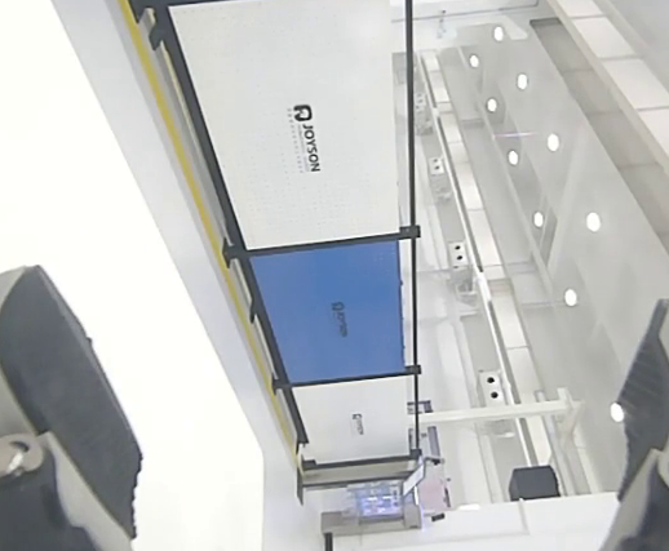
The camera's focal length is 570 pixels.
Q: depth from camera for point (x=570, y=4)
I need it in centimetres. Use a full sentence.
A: The distance from the camera to point (x=570, y=4) is 468.4 centimetres.
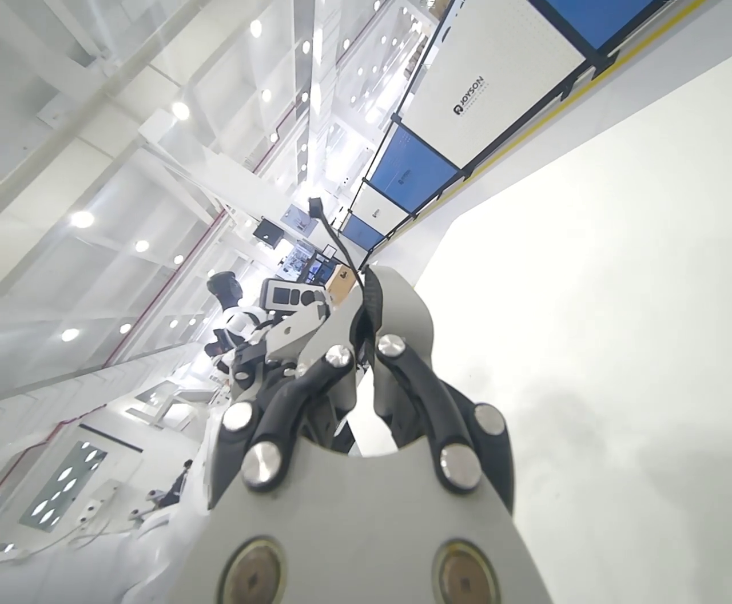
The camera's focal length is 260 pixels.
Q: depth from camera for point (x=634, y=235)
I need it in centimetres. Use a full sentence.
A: The distance from the camera to point (x=634, y=235) is 23.7 centimetres.
